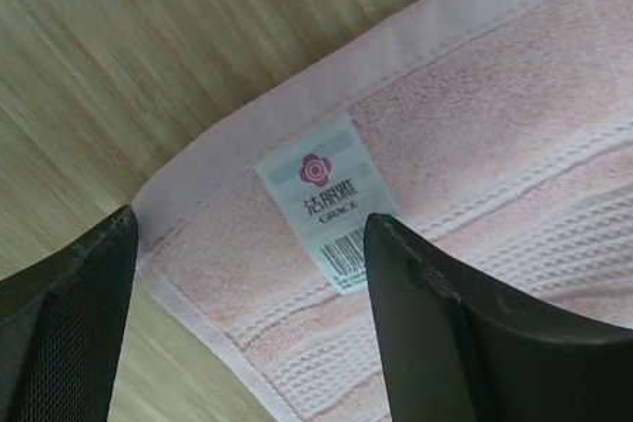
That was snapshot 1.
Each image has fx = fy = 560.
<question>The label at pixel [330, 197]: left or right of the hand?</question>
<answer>Right.</answer>
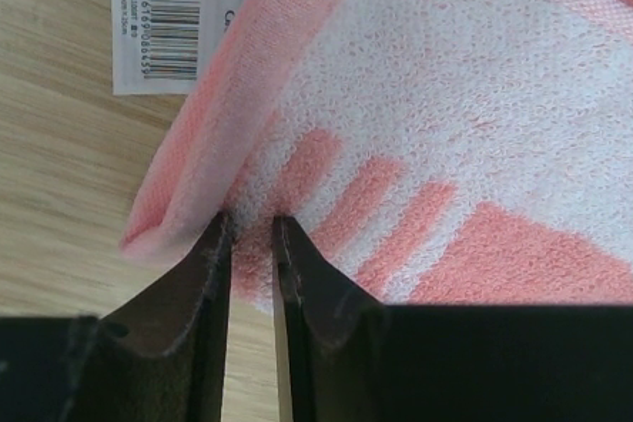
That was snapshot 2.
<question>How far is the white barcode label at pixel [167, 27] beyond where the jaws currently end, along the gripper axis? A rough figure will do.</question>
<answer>2 centimetres.</answer>
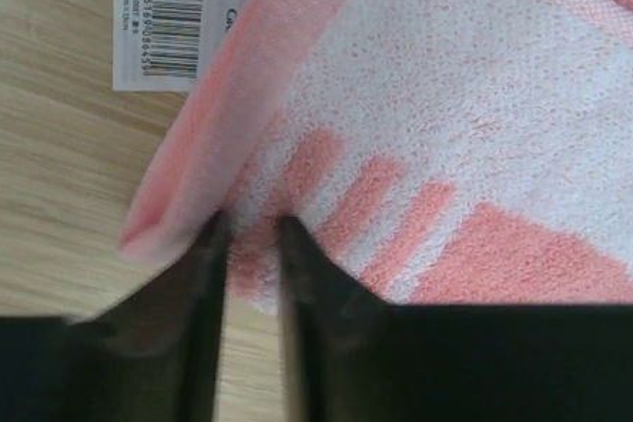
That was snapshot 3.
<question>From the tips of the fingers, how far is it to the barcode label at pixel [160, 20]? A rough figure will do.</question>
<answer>6 centimetres.</answer>
